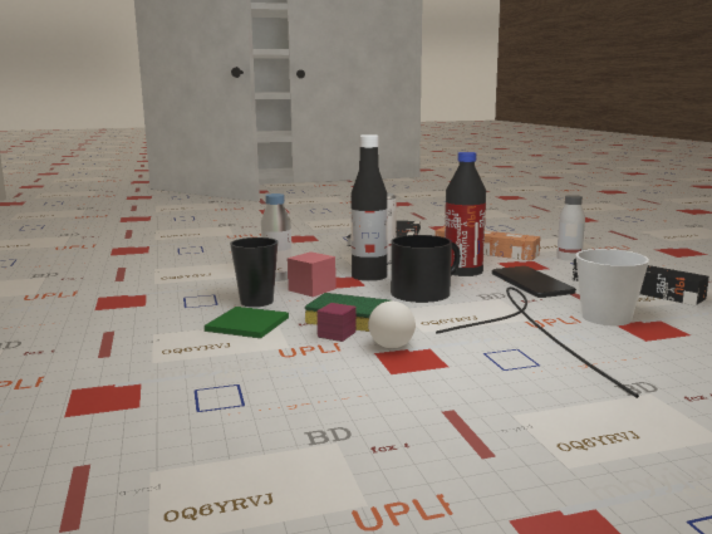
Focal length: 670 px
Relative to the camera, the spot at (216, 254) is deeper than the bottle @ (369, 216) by 21.0 centimeters.
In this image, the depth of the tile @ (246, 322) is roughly 88.8 centimeters.
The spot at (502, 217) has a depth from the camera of 160.1 centimeters.
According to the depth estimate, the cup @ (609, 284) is 86.2 centimeters from the camera.
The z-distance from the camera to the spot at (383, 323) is 78.9 centimeters.
